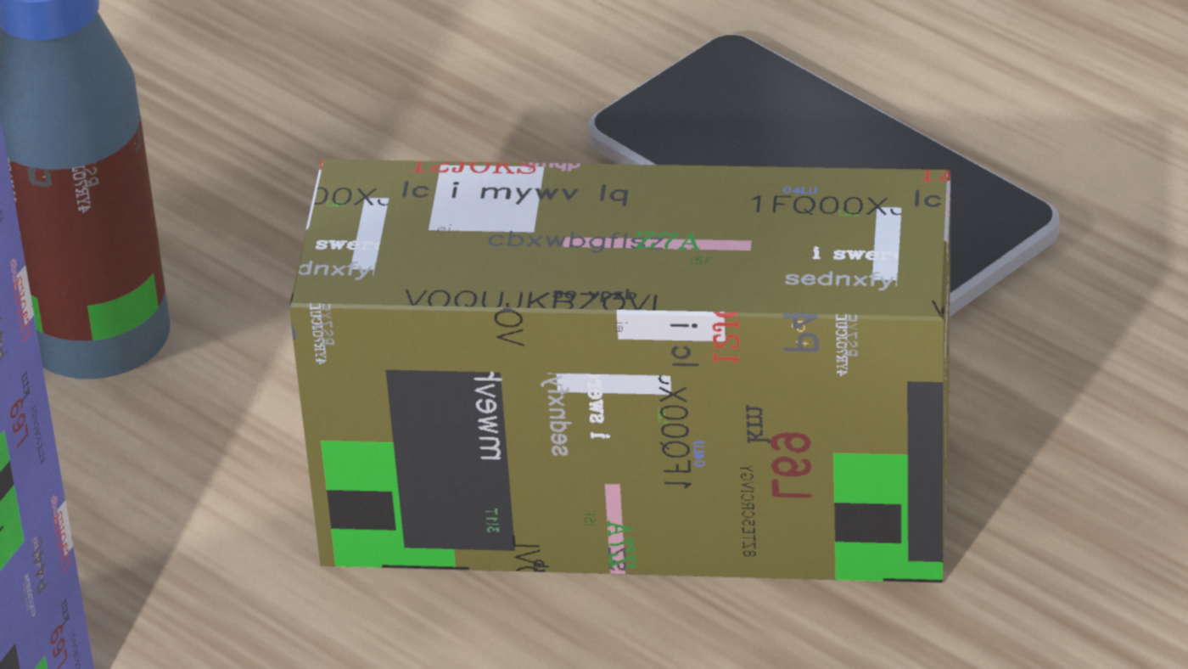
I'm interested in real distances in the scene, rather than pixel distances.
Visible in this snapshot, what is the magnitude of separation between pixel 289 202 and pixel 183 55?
88 mm

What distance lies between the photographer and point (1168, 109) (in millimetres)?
1389

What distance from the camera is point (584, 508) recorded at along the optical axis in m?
1.223

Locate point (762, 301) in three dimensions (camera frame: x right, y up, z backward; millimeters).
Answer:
(45, 9, -1176)

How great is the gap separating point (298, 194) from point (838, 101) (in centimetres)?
17.2

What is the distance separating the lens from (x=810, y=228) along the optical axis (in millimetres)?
1198

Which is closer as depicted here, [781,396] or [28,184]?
[781,396]

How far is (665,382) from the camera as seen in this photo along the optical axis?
1.190 metres

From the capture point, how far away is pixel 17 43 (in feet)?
4.092

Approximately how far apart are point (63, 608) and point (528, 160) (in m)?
0.269

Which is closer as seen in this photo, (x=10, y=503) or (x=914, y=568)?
(x=10, y=503)

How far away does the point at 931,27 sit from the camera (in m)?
1.428

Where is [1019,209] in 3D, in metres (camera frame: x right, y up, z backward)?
(0.129, 0.038, -1.342)

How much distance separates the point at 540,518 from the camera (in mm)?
1227

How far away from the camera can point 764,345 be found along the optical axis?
1.179 m

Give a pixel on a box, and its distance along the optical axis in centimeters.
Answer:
[627,368], 118.8 centimeters

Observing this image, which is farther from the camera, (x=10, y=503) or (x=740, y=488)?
(x=740, y=488)

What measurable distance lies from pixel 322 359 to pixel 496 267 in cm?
5.4
